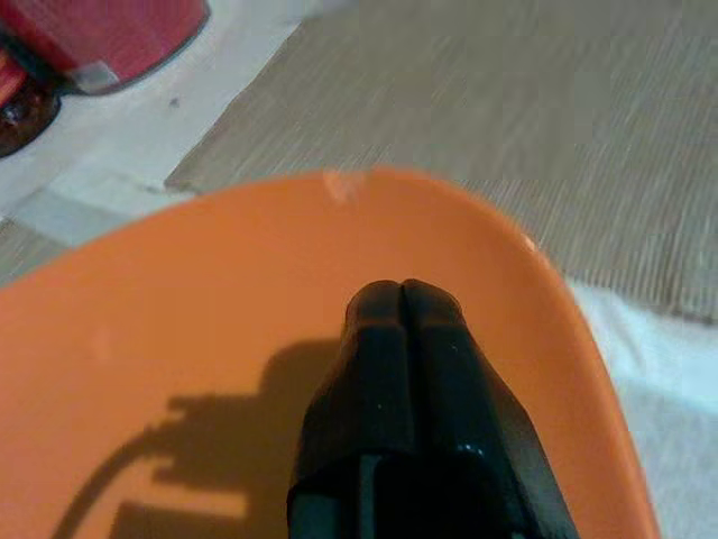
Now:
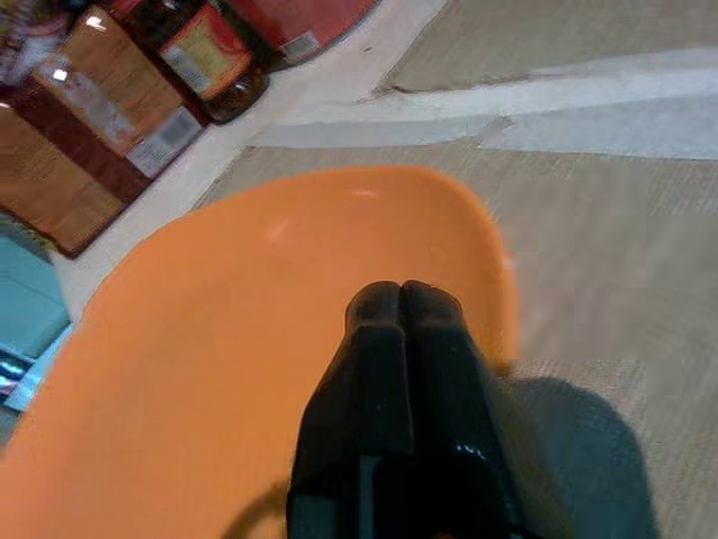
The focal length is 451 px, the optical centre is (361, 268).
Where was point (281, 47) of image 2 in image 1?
[66, 73]
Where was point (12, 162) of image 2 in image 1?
out of view
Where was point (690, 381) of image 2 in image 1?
out of view
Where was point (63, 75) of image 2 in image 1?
out of view
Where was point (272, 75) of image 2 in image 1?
[64, 100]
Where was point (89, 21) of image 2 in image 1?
out of view
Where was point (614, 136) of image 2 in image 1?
hidden
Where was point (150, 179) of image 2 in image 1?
out of view
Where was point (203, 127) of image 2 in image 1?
out of view
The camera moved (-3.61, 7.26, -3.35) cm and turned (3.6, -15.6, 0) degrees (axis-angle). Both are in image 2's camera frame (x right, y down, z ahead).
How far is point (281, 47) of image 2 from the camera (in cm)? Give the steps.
Match in image 1: (66, 73)
Lens distortion: small
With the camera's turn undone = (66, 73) rotated by (-3.6, 15.6, 0) degrees = (222, 127)
Disparity in y = 127 − 47 = 80 px
Pixels from centre = 127 − 268 = -141 px
Depth = (focal length × move down − pixels from centre × move ahead) / disparity = (451 × 7.26 − (-141) × (-3.35)) / 80 = (3274.26 − 472.35) / 80 = 2801.91 / 80 = 35.0 cm
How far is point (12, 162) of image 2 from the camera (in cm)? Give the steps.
Match in image 1: out of view, so can't triangulate
Estimated depth ≈ 32.8 cm
